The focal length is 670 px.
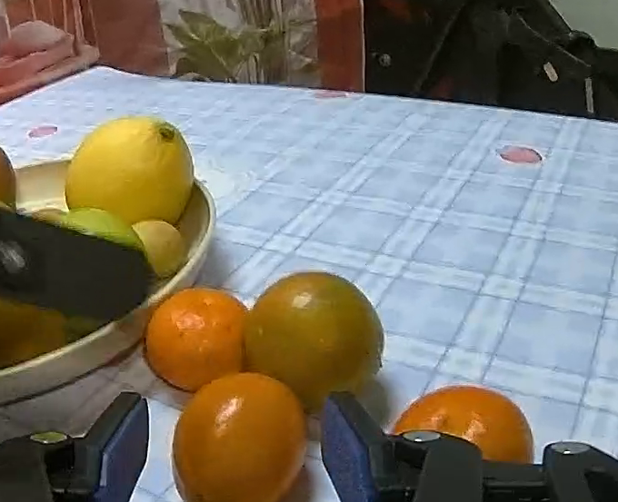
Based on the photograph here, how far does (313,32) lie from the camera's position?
115.7cm

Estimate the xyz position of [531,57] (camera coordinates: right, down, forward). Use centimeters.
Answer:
(29.8, -25.1, 83.5)

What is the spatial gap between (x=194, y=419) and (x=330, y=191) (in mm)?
202

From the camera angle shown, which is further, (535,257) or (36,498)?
(535,257)

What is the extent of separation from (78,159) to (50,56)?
29.26 inches

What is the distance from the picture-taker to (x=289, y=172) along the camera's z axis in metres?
0.376

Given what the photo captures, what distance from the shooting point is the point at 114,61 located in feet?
3.227

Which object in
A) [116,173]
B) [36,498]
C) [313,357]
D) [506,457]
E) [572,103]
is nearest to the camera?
[36,498]

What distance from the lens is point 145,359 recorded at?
0.773ft

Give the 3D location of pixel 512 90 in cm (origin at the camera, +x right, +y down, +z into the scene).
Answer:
(36.7, -28.3, 114.7)

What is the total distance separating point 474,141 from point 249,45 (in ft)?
2.574

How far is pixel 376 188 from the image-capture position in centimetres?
34.7

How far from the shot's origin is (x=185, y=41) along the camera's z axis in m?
1.038

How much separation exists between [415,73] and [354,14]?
16.4 centimetres

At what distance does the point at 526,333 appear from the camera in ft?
0.765

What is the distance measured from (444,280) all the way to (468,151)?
0.452 ft

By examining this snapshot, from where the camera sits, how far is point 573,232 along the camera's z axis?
291mm

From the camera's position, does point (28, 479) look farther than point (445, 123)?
No

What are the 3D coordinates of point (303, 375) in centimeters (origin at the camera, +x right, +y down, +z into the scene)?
(-0.1, 3.5, 18.9)

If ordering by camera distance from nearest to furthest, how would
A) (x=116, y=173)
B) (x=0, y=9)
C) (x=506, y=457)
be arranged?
(x=506, y=457)
(x=116, y=173)
(x=0, y=9)

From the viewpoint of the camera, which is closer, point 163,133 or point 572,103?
point 163,133

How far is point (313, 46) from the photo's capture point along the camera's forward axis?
46.02 inches

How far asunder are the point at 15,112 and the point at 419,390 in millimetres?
478
